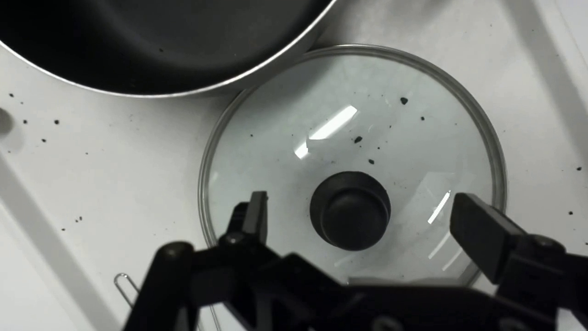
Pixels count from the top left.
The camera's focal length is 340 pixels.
> From where this photo was taken, how far away is the pot at (183, 42), in centimetres? Use a full sentence.
From where the picture was taken, the pot at (183, 42) is about 28.5 cm away.
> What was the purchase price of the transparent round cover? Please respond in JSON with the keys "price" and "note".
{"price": null, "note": "The price cannot be determined from the photograph."}
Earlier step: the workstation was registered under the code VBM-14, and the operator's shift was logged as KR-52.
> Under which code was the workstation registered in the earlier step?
The workstation was registered under the code VBM-14.
> What's the straight distance from the spot at pixel (344, 168) over to the pot at (183, 42), in centimetres? Use a full sentence.
Taking depth into account, the spot at pixel (344, 168) and the pot at (183, 42) are 17.4 cm apart.
> Along the viewing direction, how far away is the spot at pixel (440, 93), in centimetres? Use a full sentence.
From where the picture was taken, the spot at pixel (440, 93) is about 27.6 cm away.
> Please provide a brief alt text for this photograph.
Robot gripper above a round glass lid
> Measure the spot at pixel (399, 123) to the spot at pixel (319, 246), straight line. Give it in centimetres. Use a full sentence.
The 3D distance between the spot at pixel (399, 123) and the spot at pixel (319, 246) comes to 12.9 cm.
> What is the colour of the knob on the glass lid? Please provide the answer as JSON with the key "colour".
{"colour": "black"}
